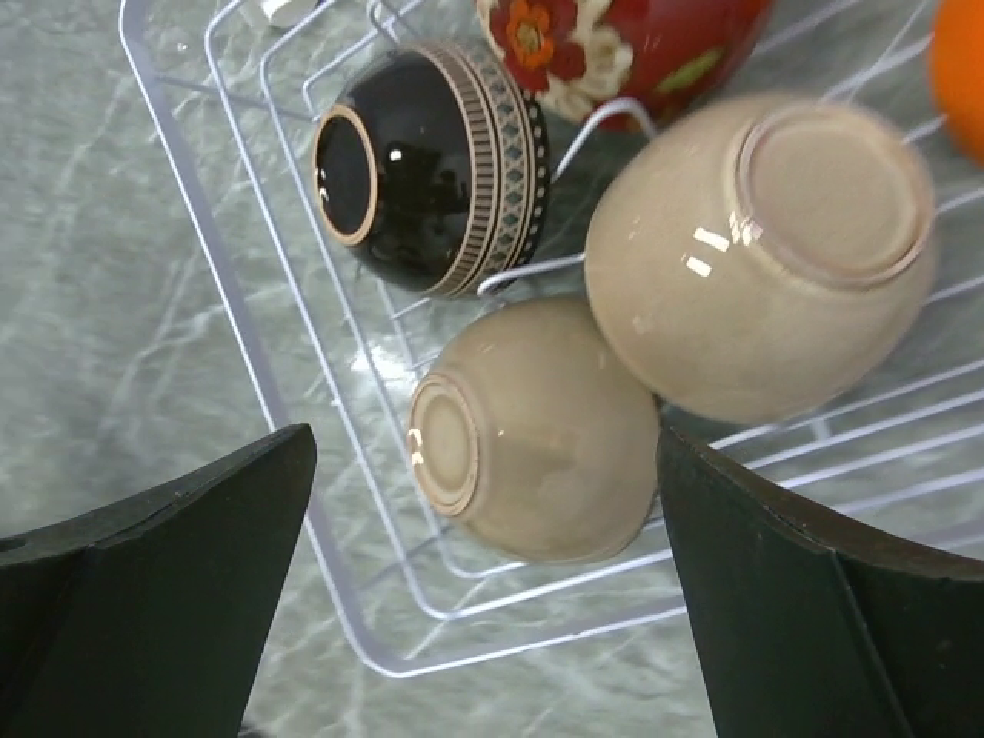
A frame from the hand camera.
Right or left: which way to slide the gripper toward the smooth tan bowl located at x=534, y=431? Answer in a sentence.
Relative to my fingers, the smooth tan bowl located at x=534, y=431 is on my right.
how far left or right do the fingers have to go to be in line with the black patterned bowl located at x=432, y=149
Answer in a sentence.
The lateral move that lines the hand up with the black patterned bowl located at x=432, y=149 is 2.1 cm left.
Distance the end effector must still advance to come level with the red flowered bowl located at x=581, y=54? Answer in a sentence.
The forward offset of the red flowered bowl located at x=581, y=54 from the gripper's fingertips along the approach axis is 12.6 cm.
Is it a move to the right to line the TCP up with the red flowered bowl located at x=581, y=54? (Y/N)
Y
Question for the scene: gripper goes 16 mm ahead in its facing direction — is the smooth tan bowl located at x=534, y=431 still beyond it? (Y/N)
Y
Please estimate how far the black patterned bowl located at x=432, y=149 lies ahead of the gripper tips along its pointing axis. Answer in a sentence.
The fingertips would come level with the black patterned bowl located at x=432, y=149 after a forward move of 11.6 cm.
